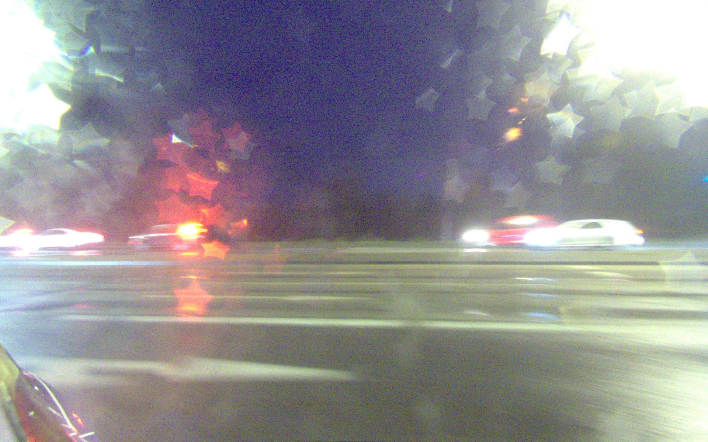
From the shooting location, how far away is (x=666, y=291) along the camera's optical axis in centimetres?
677

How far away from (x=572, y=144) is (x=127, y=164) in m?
45.5

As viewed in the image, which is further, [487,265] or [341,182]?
[341,182]

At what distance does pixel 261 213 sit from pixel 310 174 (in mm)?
34559

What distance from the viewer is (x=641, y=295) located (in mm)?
6439

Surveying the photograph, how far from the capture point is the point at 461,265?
35.8 feet

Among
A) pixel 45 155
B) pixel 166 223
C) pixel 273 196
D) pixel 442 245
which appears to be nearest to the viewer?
pixel 442 245

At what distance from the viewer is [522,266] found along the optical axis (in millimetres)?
10688

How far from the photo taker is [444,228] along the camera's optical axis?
33.2m

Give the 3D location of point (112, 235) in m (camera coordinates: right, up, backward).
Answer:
(-25.49, -1.63, -39.70)

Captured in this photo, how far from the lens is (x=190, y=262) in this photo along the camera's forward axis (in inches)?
502

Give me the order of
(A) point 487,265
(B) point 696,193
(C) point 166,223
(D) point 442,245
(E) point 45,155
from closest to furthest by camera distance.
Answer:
(A) point 487,265, (D) point 442,245, (B) point 696,193, (C) point 166,223, (E) point 45,155

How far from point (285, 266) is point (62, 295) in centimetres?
568

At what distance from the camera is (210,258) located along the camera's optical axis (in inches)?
514

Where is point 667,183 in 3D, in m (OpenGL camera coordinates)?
(28.46, 3.12, -32.85)

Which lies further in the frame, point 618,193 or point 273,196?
point 273,196

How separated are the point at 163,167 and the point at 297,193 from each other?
14454 mm

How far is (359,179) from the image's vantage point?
34.3 m

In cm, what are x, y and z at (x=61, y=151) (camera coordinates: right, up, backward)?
(-3151, 725, -4034)

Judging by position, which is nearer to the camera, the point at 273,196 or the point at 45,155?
the point at 45,155

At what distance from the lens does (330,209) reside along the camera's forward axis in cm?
3653

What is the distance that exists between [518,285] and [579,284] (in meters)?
1.23

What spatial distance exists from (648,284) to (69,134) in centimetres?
5179
